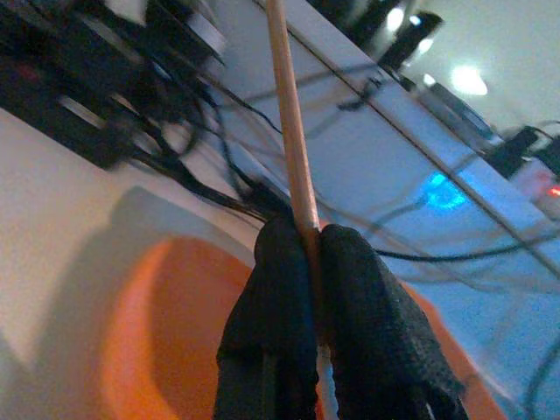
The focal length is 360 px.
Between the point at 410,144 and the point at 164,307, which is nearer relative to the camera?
the point at 164,307

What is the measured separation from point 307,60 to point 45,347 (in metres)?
0.433

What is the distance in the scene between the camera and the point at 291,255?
76mm

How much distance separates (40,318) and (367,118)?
418 mm

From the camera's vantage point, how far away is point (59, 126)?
22.6 cm

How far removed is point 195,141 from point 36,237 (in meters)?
0.189

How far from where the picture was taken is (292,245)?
3.16 inches

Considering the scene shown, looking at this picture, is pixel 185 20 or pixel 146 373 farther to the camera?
pixel 185 20

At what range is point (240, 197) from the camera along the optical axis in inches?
16.98

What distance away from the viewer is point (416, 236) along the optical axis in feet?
1.548

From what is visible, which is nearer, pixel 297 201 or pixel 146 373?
pixel 297 201

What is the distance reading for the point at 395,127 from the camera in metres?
0.458

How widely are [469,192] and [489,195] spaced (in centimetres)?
2.4

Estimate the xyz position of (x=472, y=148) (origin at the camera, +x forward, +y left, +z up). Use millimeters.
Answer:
(438, -233, 76)

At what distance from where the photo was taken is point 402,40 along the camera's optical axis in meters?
0.481

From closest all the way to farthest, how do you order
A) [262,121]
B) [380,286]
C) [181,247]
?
1. [380,286]
2. [181,247]
3. [262,121]

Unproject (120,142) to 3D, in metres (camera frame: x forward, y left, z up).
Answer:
(0.248, 0.116, 0.048)

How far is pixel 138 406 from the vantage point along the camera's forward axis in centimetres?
11.9

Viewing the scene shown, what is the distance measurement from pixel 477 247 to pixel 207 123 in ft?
1.301

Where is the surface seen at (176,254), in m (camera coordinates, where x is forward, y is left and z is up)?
(0.195, 0.060, -0.025)

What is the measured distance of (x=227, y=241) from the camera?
0.310 metres

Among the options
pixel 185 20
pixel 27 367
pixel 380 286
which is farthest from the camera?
pixel 185 20

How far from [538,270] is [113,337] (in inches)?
20.10
